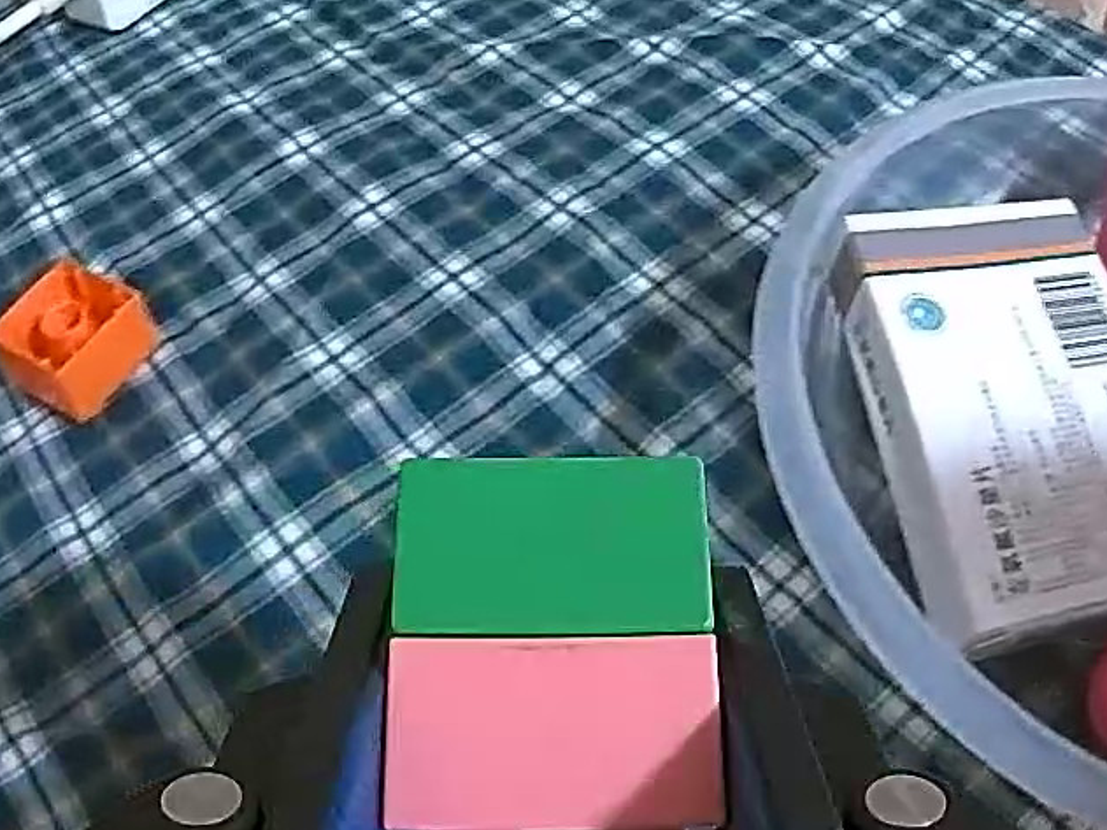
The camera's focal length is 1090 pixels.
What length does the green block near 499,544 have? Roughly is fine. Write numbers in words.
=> three centimetres
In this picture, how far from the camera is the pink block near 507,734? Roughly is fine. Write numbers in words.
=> nine centimetres
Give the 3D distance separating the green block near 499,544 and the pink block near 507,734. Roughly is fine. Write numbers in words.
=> two centimetres
